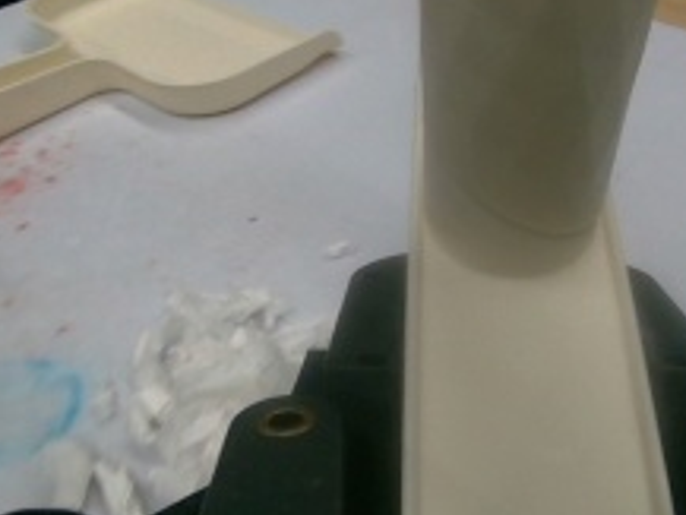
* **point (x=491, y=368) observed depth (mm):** 79
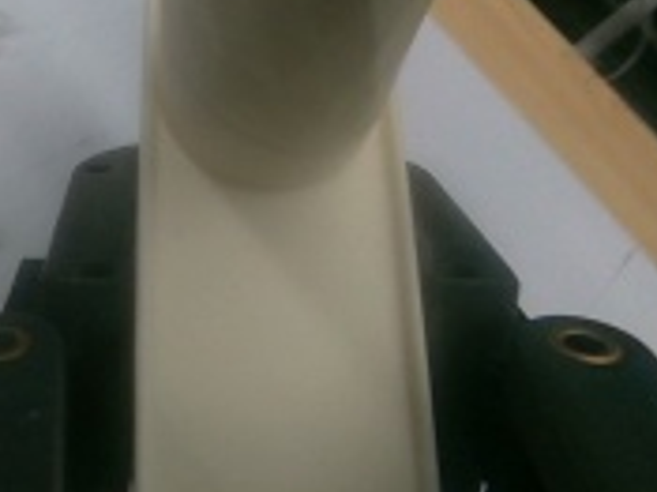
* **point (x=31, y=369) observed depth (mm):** 66
